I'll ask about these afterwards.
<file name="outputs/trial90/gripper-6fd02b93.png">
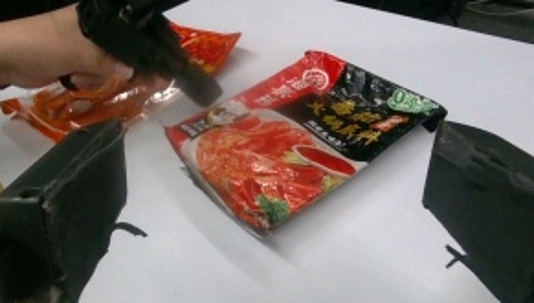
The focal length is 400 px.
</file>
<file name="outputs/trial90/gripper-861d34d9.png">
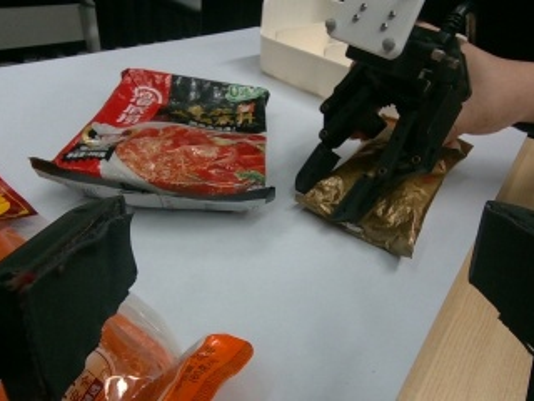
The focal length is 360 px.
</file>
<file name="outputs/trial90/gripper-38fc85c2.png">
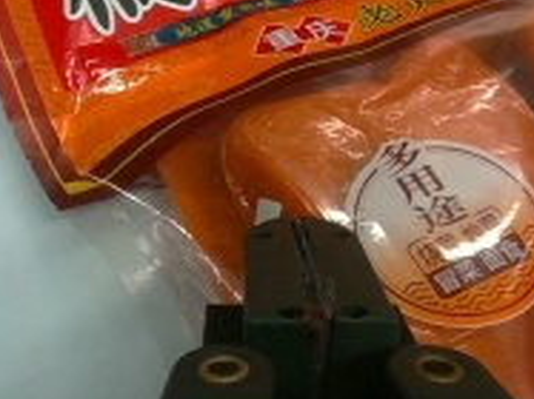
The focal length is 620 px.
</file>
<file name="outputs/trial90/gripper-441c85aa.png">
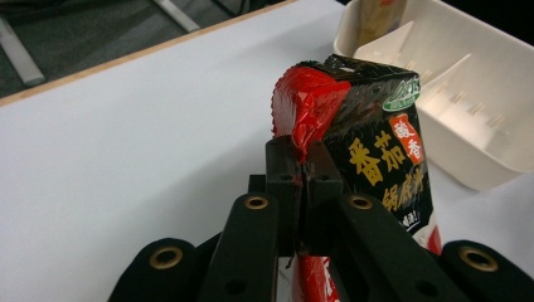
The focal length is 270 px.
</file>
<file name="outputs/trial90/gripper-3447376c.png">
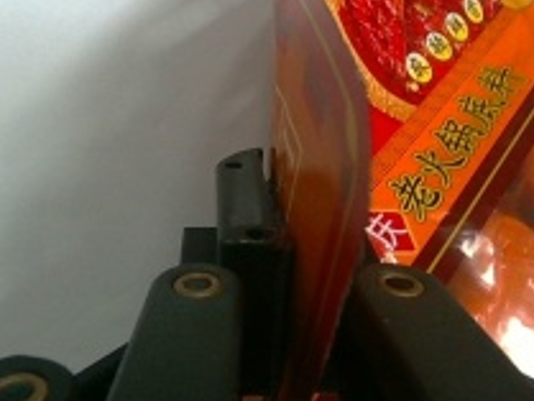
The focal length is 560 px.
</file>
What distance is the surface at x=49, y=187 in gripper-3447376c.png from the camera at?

0.109 m

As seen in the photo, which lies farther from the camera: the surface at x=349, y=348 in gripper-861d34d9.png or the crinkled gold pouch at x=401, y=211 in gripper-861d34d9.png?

the crinkled gold pouch at x=401, y=211 in gripper-861d34d9.png

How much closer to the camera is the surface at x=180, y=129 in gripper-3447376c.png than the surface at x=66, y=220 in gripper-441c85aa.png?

0.080 m

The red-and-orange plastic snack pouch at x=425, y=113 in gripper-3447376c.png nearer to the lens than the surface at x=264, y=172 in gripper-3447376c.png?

no

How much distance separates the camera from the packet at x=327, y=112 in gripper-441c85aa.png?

0.111 m

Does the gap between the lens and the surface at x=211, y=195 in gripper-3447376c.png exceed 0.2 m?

no

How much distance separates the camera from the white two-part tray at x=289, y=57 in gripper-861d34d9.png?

0.455 m

